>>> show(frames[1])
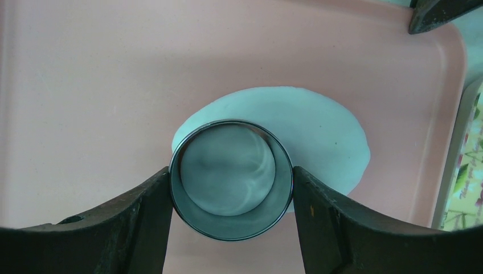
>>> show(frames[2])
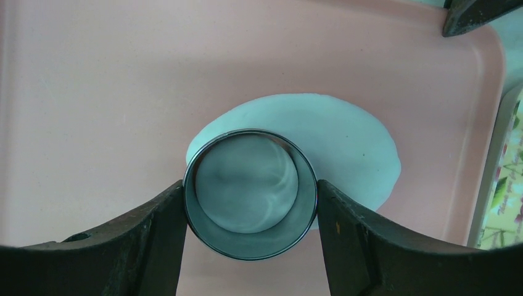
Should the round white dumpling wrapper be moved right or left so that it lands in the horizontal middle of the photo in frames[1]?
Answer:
left
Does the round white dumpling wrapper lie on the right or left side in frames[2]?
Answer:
right
